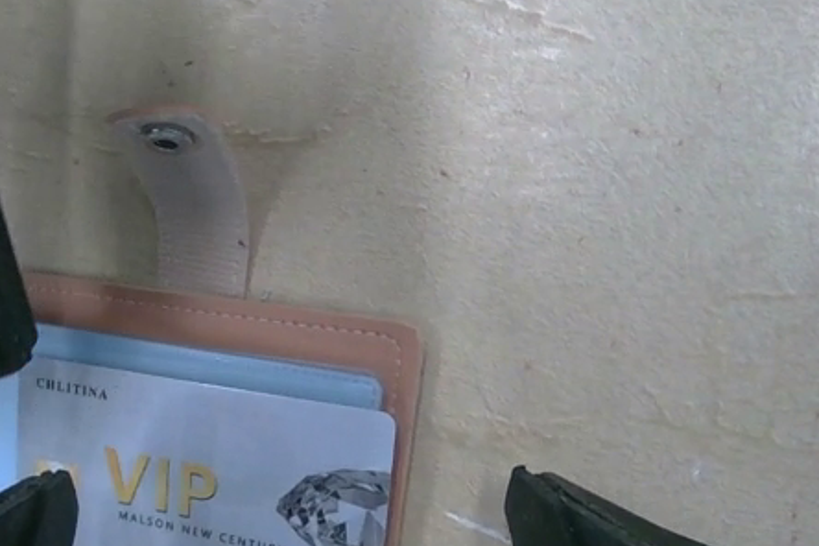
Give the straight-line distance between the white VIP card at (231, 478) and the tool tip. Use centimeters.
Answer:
2 cm.
